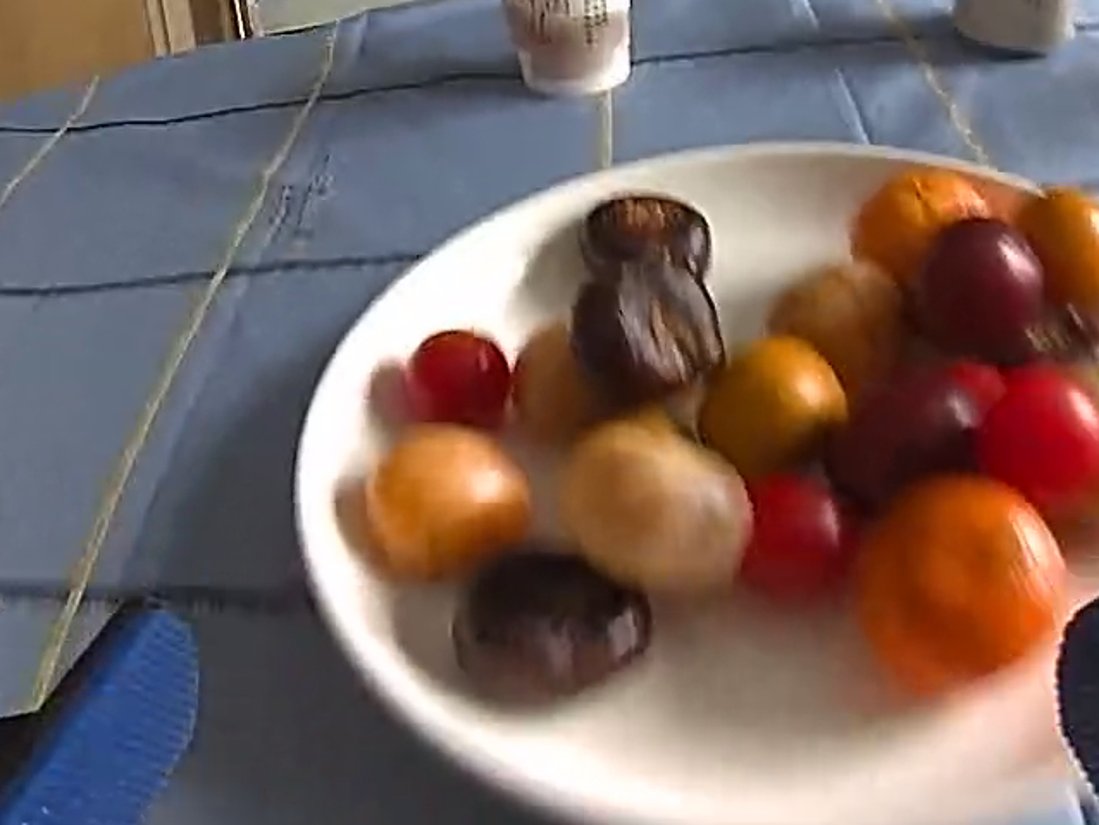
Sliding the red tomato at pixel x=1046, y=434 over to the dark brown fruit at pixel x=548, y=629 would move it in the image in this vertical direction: down.
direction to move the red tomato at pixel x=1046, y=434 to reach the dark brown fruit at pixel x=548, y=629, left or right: left
